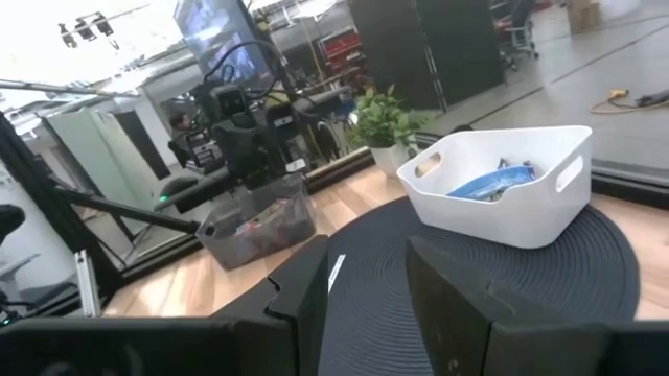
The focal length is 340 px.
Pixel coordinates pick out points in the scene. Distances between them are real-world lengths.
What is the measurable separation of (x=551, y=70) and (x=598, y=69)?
1.620 feet

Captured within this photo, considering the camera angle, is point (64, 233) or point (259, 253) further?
point (64, 233)

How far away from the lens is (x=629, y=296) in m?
0.266

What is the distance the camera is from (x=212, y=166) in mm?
553

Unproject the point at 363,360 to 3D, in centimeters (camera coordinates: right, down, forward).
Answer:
(2.5, 15.7, 31.0)

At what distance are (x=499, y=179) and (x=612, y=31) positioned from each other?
5251 millimetres

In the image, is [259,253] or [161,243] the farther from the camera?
[161,243]

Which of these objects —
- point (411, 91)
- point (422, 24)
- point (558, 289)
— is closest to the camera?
point (558, 289)

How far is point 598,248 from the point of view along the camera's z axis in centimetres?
32.1

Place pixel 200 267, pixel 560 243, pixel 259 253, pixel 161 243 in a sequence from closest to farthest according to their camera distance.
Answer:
pixel 560 243 → pixel 259 253 → pixel 200 267 → pixel 161 243

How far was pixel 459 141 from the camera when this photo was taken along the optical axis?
1.657 feet

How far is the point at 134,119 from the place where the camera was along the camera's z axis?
390.7 centimetres

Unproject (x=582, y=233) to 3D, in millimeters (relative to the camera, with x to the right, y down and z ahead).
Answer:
(253, 44, 345)

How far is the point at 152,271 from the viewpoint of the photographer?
72.7 cm

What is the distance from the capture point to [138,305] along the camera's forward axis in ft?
1.975

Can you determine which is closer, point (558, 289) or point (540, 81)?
point (558, 289)

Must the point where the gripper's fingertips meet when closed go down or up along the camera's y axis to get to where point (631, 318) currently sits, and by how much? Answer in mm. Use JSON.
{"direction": "down", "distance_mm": 77}

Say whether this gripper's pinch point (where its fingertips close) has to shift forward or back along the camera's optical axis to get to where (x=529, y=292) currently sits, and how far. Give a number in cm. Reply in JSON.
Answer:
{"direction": "forward", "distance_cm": 19.7}

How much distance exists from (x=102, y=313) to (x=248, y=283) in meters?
0.333

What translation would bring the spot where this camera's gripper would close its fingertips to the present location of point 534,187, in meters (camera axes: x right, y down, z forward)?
(0.174, -0.021, 0.204)

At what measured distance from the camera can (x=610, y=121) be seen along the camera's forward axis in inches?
96.23

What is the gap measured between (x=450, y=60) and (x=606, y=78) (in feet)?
4.930

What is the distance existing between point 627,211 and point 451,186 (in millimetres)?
214

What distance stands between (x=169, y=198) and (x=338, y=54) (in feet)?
12.678

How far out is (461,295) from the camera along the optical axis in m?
0.068

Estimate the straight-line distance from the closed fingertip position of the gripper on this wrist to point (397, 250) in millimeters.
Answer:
351

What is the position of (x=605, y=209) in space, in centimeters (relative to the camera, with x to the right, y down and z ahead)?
(29.2, 2.1, 36.5)
